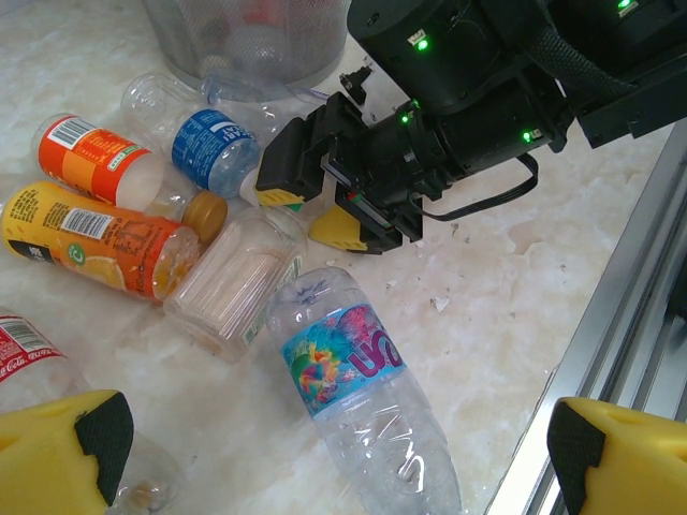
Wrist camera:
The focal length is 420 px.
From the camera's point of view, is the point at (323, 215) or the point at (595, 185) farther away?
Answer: point at (595, 185)
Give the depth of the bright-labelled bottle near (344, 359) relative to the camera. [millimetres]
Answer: 248
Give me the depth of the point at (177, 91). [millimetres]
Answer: 375
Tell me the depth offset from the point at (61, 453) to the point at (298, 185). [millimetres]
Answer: 197
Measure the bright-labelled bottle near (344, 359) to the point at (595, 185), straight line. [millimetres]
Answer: 336
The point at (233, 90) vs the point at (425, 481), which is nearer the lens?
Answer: point at (425, 481)
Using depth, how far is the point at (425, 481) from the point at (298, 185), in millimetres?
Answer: 190
